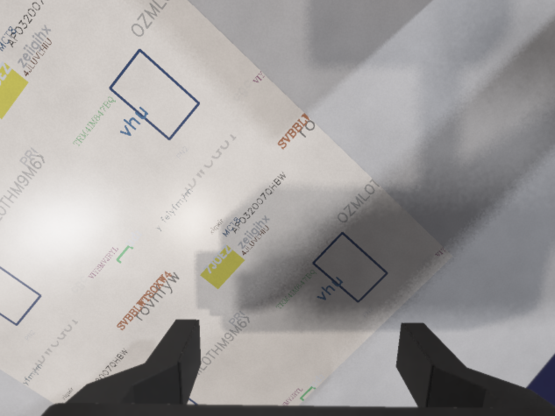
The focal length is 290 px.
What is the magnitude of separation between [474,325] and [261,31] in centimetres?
19.2

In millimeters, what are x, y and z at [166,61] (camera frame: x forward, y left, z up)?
(132, 51, 67)

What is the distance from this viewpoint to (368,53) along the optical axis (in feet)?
0.442

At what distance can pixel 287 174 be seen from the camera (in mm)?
143

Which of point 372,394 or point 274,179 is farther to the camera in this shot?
point 372,394

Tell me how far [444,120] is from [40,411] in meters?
0.268

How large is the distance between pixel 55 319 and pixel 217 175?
0.116 metres

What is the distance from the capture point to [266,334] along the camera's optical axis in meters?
0.160

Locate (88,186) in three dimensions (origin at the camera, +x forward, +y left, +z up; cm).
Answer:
(14.1, 9.2, 1.0)

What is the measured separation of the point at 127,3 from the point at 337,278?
6.42 inches

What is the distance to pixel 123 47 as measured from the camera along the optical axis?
0.130m

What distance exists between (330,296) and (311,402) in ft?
0.223

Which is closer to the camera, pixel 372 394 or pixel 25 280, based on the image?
pixel 25 280

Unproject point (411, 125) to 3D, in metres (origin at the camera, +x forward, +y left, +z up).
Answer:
(0.141, -0.066, 0.040)

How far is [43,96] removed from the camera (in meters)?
0.133

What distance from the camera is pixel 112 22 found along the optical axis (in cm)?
12.8

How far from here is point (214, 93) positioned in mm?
135

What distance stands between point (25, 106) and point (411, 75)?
0.180 m

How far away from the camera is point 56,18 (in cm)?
12.7

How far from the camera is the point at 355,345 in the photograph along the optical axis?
16.3cm
